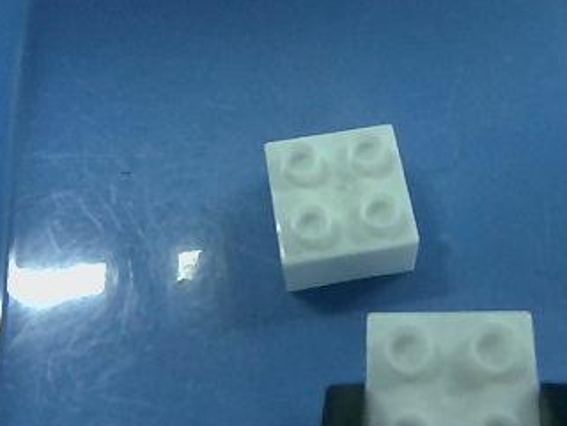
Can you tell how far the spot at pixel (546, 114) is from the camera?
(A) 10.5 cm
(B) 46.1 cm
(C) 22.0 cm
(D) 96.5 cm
(C) 22.0 cm
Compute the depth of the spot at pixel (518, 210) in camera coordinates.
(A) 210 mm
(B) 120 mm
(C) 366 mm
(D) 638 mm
(A) 210 mm
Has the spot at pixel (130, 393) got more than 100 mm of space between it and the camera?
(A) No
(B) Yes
(B) Yes
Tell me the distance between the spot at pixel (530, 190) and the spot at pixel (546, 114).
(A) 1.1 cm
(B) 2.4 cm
(B) 2.4 cm
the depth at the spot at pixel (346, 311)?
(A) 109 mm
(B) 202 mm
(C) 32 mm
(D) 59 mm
(B) 202 mm
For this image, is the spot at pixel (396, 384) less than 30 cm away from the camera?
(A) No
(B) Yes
(B) Yes
